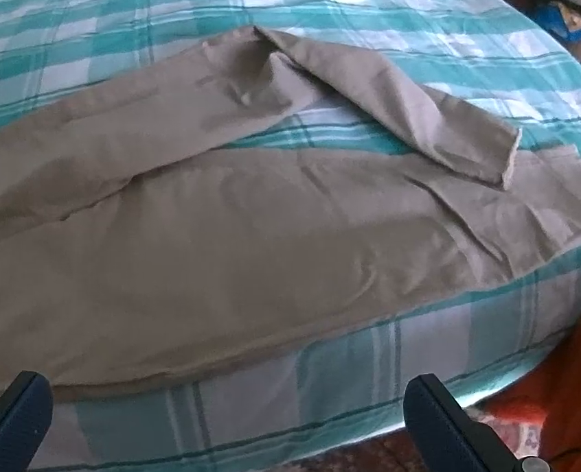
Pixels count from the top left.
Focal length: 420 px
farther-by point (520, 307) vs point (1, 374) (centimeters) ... 12.2
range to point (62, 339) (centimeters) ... 29.1
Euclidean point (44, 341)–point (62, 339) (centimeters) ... 1.5
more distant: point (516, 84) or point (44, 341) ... point (516, 84)
